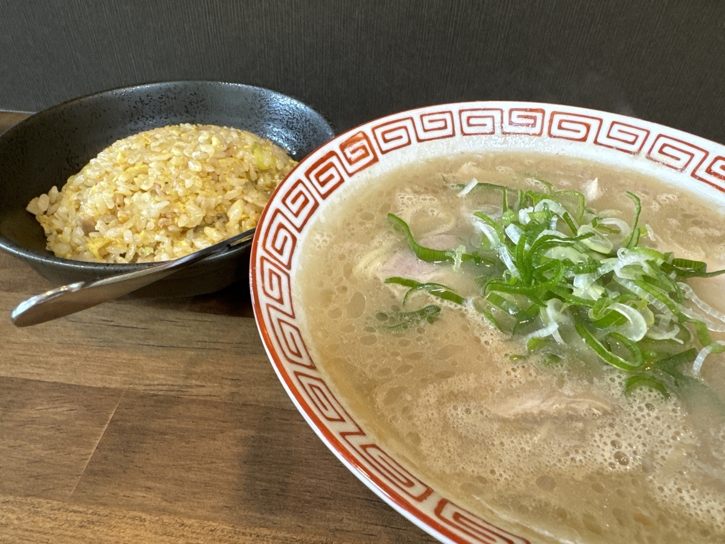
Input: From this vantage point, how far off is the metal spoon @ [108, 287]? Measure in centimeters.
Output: The depth is 28.9 cm.
